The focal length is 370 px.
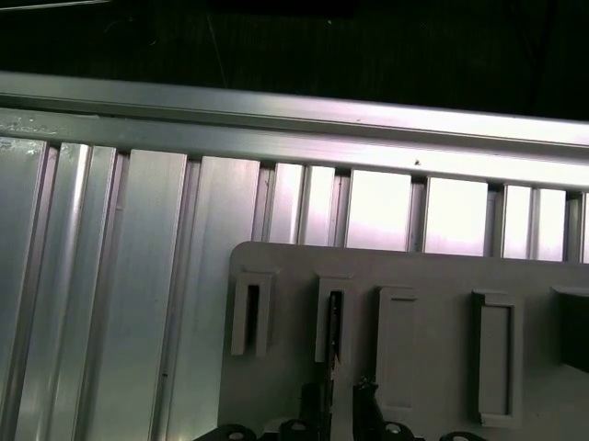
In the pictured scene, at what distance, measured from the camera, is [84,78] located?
0.194 m

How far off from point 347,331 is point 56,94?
0.635 ft

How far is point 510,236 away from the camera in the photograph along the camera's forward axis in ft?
0.612

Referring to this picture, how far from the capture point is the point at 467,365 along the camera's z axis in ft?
0.579

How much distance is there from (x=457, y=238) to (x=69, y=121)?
215 millimetres

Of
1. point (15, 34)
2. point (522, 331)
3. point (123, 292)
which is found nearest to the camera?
point (522, 331)

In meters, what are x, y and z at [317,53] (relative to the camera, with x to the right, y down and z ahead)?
(0.061, -0.463, 0.982)

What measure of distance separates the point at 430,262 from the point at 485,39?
3.452 ft

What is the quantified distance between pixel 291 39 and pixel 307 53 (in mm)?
60

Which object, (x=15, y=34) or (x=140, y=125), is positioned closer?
(x=140, y=125)

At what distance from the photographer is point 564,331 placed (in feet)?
0.569

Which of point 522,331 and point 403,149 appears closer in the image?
point 522,331

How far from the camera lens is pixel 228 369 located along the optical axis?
0.594 ft

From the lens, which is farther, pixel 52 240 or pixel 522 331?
pixel 52 240

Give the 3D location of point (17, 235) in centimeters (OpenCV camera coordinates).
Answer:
(-14.5, 0.6, 18.9)

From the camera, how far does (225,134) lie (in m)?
0.193

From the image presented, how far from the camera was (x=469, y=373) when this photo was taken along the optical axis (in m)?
0.176

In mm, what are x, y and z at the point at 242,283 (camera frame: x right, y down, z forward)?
(-23, 27, 164)

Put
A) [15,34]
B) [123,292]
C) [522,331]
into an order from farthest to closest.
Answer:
[15,34] → [123,292] → [522,331]

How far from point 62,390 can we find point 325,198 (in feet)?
0.554

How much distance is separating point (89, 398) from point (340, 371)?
13.0 centimetres

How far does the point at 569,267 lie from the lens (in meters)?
0.181

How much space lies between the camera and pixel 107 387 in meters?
0.186
